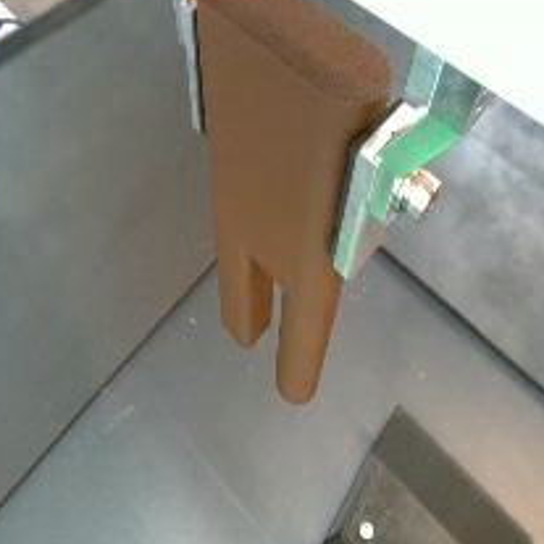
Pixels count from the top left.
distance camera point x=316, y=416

15.1 in

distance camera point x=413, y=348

16.6 in

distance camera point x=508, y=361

16.7 in

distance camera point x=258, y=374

15.5 in

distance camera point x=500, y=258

16.2 in

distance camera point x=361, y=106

4.1 in

